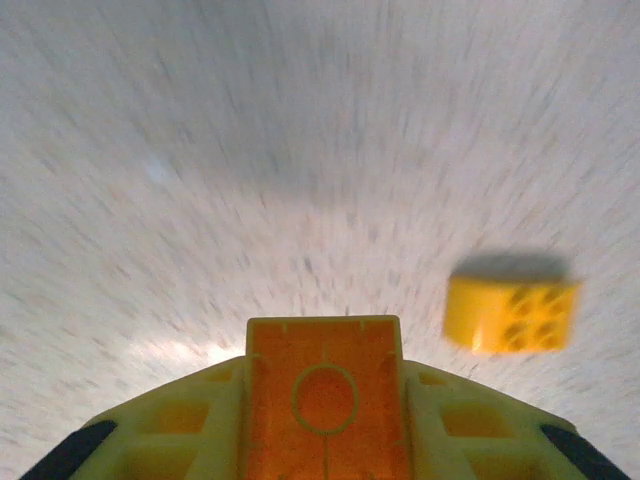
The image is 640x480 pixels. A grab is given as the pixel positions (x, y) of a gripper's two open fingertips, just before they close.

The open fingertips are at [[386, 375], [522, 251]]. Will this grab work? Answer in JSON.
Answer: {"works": false, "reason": "slips"}

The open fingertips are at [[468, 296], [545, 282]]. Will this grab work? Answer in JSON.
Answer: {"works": false, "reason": "too_narrow"}

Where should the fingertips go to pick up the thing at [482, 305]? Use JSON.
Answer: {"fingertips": [[497, 360], [510, 253]]}

